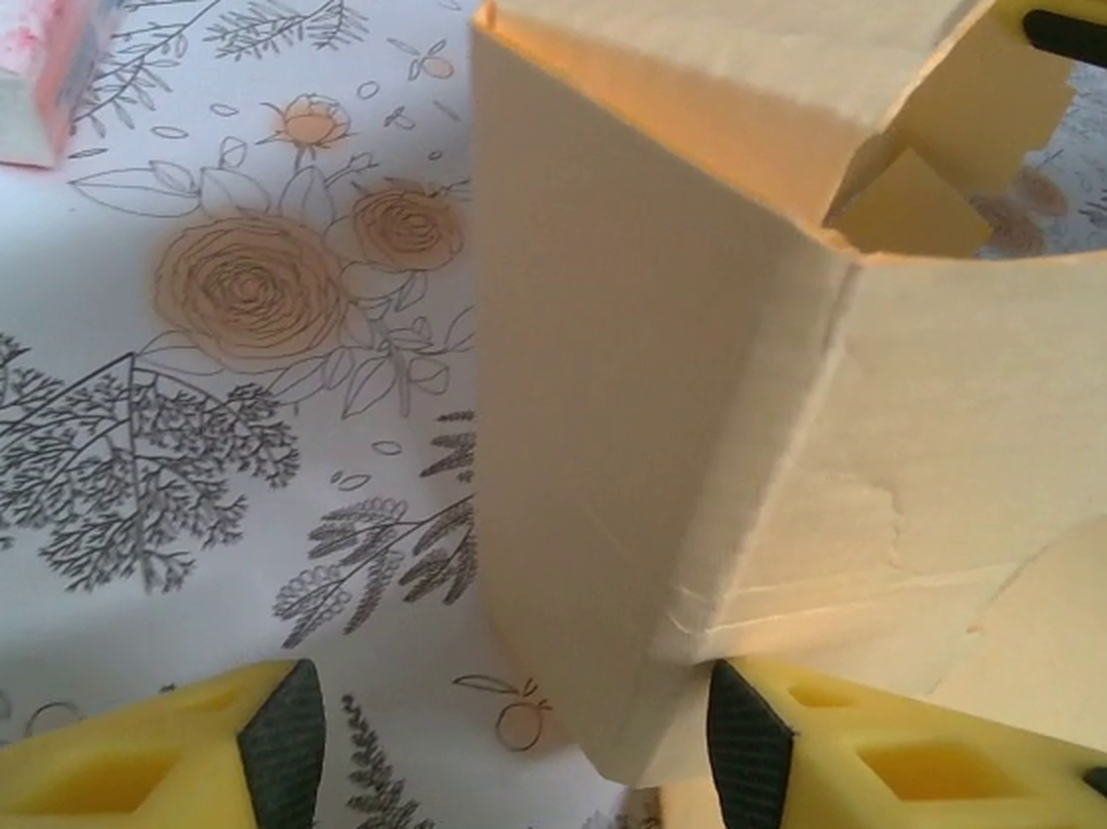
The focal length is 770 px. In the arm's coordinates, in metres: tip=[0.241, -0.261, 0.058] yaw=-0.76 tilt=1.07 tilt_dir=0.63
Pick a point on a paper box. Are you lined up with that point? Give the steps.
Paper box: pixel (789, 426)
Going straight down, the gripper lands at: (435, 758)
Error right in the picture ≈ 0.007 m
Error up in the picture ≈ 0.011 m
Picture right, in the arm's axes = (cos(yaw), sin(yaw)) = (cos(-0.76), sin(-0.76)) = (0.725, -0.689)
Picture up, in the arm's axes = (-sin(yaw), cos(yaw)) = (0.689, 0.725)
Move = error right · picture right + error up · picture up = 0.007 · (0.725, -0.689) + 0.011 · (0.689, 0.725) = (0.013, 0.003) m
Goal = tip + move = (0.241, -0.261) + (0.013, 0.003) = (0.254, -0.258) m
Distance to move = √(0.013² + 0.003²) = 0.013 m
Lined up (within 0.02 m)? 0.013 < 0.02, so yes
